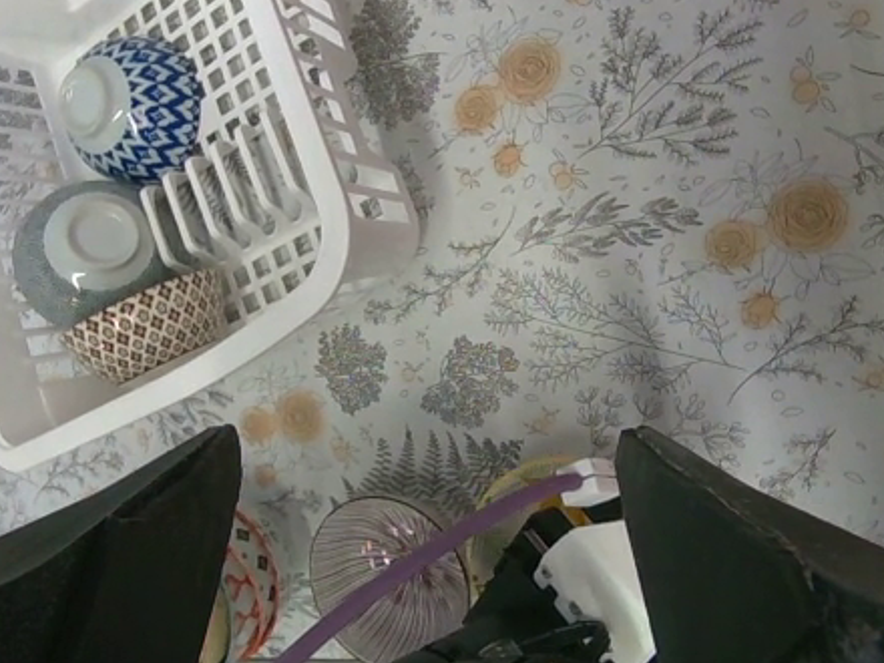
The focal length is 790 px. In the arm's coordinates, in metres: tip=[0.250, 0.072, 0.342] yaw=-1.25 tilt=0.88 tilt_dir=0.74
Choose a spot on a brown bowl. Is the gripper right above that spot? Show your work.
Brown bowl: pixel (167, 320)
Where the gripper would land: (696, 304)
Gap right in the picture ≈ -0.311 m
Gap up in the picture ≈ -0.013 m
Picture right, in the arm's axes = (cos(yaw), sin(yaw)) = (cos(-1.25), sin(-1.25)) = (0.315, -0.949)
Picture up, in the arm's axes = (-sin(yaw), cos(yaw)) = (0.949, 0.315)
Move = gap right × picture right + gap up × picture up = -0.311 × (0.315, -0.949) + (-0.013) × (0.949, 0.315) = (-0.110, 0.291) m
New position = tip + move = (0.250, 0.072) + (-0.110, 0.291) = (0.140, 0.363) m
Distance to move = √((-0.110)² + 0.291²) = 0.311 m
Lined up (within 0.02 m)? 0.311 ≥ 0.02, so no
